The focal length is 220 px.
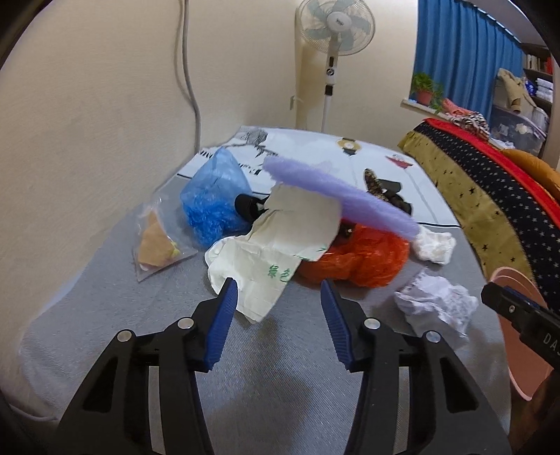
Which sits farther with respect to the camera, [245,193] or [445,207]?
[445,207]

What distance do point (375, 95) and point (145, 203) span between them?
1.504 meters

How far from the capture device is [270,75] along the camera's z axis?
0.641 metres

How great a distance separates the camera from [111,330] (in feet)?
0.412

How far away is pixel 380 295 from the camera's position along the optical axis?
0.587 feet

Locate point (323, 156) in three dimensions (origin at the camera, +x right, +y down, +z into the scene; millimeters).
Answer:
(90, -149, 425)

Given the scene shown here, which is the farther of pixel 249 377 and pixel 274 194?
pixel 274 194

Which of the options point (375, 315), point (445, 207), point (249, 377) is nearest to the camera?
point (249, 377)

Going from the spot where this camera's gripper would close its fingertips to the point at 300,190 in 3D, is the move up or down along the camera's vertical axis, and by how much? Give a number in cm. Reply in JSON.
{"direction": "up", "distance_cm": 6.8}

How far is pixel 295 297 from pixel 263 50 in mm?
701

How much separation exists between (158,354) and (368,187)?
0.298 meters

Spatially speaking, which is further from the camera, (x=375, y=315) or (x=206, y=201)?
(x=206, y=201)

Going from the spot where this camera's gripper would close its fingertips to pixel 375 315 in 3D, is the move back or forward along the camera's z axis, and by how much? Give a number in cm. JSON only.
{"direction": "forward", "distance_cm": 3.2}

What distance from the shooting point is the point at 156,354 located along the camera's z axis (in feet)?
0.199

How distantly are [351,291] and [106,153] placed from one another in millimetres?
294

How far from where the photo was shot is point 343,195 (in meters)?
0.161

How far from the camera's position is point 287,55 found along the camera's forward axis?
0.785 meters

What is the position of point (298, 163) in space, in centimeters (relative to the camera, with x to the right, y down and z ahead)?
(1.5, -5.4, 17.2)

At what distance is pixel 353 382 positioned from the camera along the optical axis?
0.389ft

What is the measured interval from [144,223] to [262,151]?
29.5cm

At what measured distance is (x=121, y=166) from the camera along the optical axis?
0.200 metres

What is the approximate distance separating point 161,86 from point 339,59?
133.8cm

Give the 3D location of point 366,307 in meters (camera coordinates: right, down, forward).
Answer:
(0.076, 0.069, 0.170)

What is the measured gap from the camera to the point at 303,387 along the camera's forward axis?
0.118 m

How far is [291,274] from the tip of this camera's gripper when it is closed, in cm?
2.2

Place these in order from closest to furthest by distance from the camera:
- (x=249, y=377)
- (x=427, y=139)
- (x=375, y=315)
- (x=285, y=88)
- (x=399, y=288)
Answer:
1. (x=249, y=377)
2. (x=375, y=315)
3. (x=399, y=288)
4. (x=427, y=139)
5. (x=285, y=88)

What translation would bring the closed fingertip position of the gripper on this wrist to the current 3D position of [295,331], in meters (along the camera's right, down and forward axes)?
(0.012, 0.044, 0.021)
